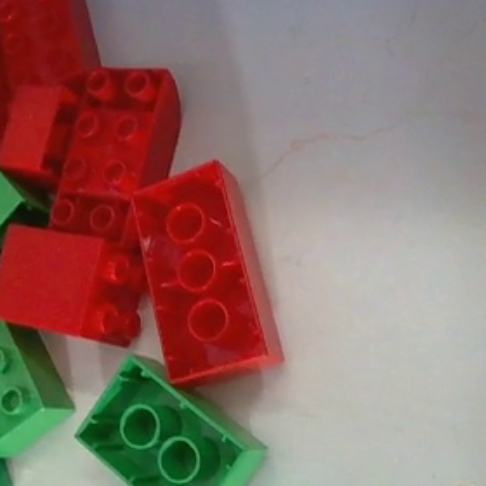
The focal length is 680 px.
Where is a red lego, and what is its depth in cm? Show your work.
Pixel: (214, 316)
Opposite edges: (176, 176), (229, 376)
Size in the image = sqrt((229 - 176)**2 + (376 - 176)**2) = 207 px
True size ~ 6.5 cm
Depth = focal length * true size / size in the image = 680 * 6.5 / 207 = 21.4 cm
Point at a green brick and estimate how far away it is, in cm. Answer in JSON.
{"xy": [6, 386], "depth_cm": 22.9}
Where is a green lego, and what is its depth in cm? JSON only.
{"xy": [167, 440], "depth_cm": 20.3}
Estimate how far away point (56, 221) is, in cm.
23.0
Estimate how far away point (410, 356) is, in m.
0.198
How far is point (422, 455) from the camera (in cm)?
19.1
